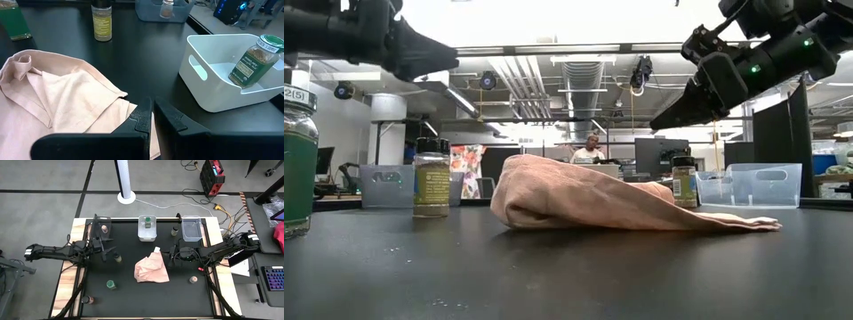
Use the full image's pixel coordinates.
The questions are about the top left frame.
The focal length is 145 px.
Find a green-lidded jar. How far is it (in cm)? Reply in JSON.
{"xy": [255, 62], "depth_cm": 27.0}
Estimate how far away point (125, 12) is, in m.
0.539
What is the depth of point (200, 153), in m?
0.042
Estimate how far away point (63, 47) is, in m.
0.341
